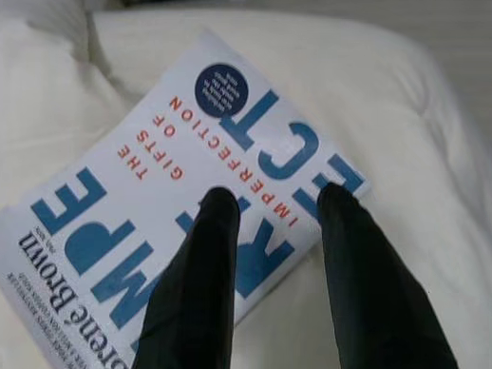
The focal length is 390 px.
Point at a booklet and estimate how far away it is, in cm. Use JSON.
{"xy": [78, 255], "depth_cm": 22.0}
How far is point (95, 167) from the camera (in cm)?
24.1
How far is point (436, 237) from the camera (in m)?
0.216
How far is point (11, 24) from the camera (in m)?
0.269
